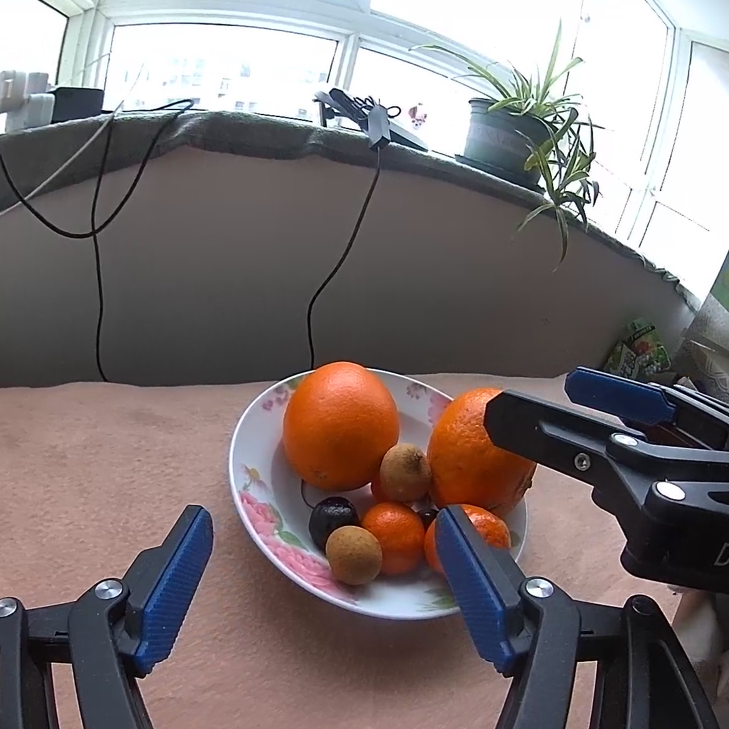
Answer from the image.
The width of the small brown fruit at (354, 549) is 24 millimeters.
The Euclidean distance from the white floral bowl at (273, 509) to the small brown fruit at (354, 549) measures 52 millimeters.
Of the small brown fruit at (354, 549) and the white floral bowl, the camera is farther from the white floral bowl.
